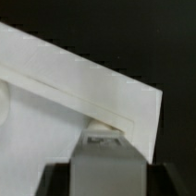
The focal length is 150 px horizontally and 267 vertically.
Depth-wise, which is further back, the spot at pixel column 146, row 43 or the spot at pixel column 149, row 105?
The spot at pixel column 146, row 43

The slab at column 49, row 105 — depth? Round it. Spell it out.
Sixteen centimetres

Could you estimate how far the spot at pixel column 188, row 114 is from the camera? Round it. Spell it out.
Sixteen centimetres

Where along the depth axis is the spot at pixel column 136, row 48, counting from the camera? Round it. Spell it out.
Fifteen centimetres

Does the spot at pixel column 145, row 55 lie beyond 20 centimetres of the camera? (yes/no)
No

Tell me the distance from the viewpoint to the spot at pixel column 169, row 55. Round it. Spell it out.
Fifteen centimetres

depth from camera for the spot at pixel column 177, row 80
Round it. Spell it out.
Sixteen centimetres

